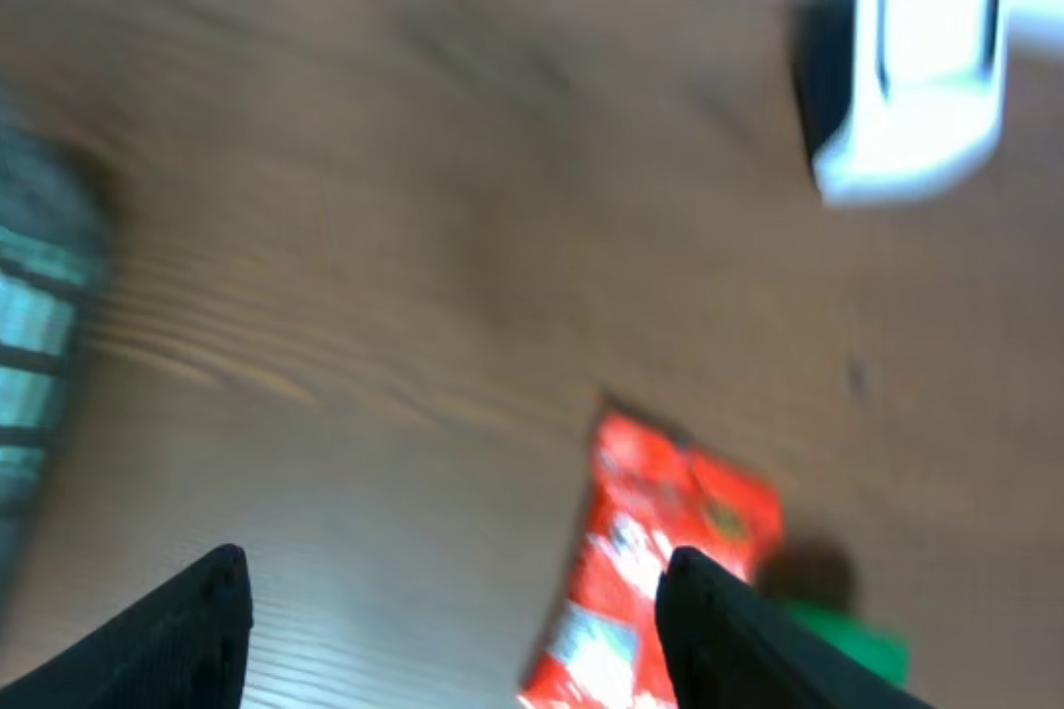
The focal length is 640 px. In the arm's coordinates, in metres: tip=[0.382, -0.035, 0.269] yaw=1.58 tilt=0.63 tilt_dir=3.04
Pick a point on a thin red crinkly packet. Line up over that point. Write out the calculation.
Thin red crinkly packet: pixel (676, 499)
Where the gripper would land: (405, 492)
Offset right in the image ≈ 0.149 m
Offset up in the image ≈ -0.002 m
Image right, in the arm's axes = (cos(yaw), sin(yaw)) = (cos(1.58), sin(1.58)) = (-0.009, 1.000)
Image up, in the arm's axes = (-sin(yaw), cos(yaw)) = (-1.000, -0.009)
Move = offset right × image right + offset up × image up = 0.149 × (-0.009, 1.000) + (-0.002) × (-1.000, -0.009) = (0.001, 0.149) m
New position = tip + move = (0.382, -0.035) + (0.001, 0.149) = (0.383, 0.114) m
Distance to move = √(0.001² + 0.149²) = 0.149 m
Lined up before moving (within 0.02 m)? 0.149 ≥ 0.02, so no
